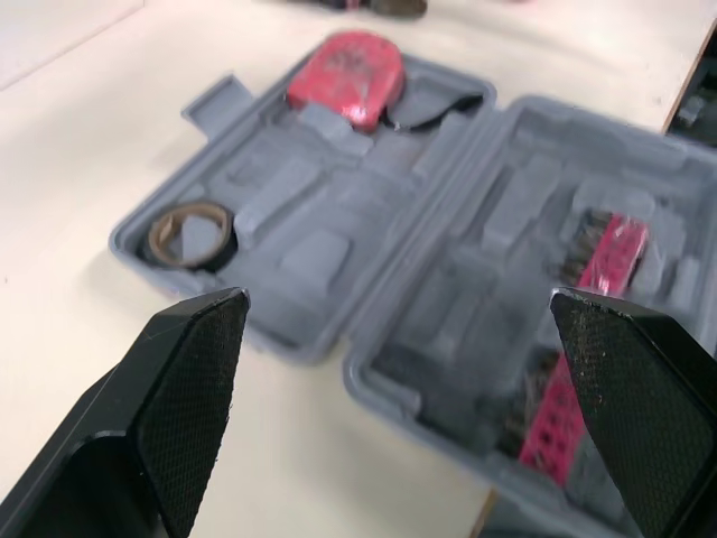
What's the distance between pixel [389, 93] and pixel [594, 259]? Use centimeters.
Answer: 14.8 centimeters
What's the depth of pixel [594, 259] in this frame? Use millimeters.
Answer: 203 millimeters
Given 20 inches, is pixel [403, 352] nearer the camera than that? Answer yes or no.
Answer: Yes
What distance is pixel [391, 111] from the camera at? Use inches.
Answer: 10.6 inches
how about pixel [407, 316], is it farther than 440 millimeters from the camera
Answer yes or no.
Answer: No
